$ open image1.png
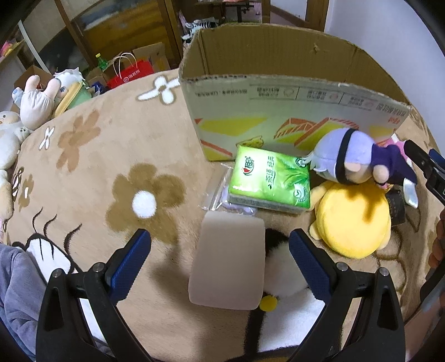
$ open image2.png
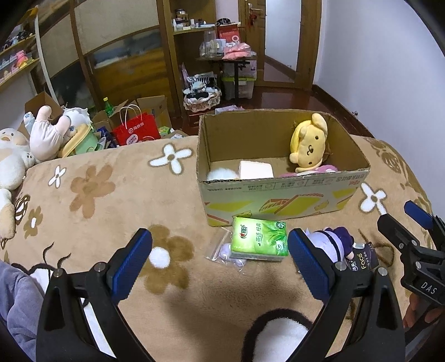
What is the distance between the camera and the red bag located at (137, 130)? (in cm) 80.6 cm
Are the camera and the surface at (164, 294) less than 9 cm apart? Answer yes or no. no
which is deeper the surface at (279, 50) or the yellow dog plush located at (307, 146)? the surface at (279, 50)
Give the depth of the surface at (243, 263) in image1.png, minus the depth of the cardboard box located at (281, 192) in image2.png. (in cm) -8.7 cm
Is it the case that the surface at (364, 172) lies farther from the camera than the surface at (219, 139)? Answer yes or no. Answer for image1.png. no
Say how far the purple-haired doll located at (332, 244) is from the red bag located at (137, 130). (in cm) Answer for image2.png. 92.3 cm
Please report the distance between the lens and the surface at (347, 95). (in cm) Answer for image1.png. 9.8 cm
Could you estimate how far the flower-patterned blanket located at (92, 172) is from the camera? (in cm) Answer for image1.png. 21.9 cm
